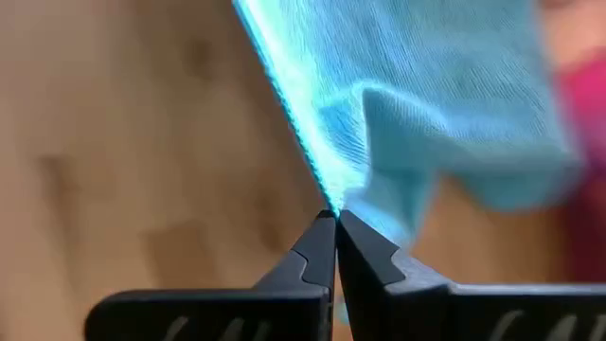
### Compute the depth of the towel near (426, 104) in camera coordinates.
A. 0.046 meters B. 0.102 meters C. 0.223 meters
C

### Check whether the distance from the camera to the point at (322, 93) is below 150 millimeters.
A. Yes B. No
B

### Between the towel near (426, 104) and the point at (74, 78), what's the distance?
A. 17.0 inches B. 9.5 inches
B

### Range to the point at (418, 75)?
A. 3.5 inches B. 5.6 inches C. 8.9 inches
C

